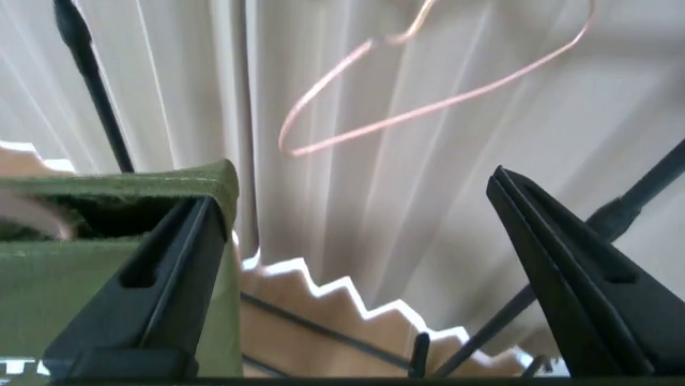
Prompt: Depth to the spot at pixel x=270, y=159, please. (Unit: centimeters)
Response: Close to 84.1 centimeters.

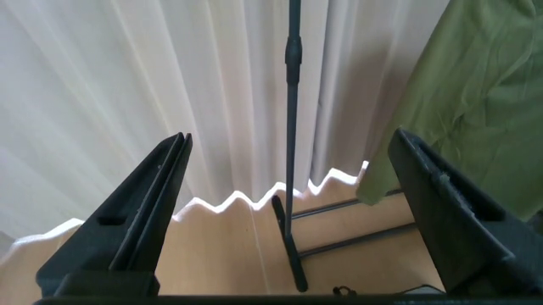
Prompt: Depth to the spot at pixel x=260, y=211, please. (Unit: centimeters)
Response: Close to 126.2 centimeters.

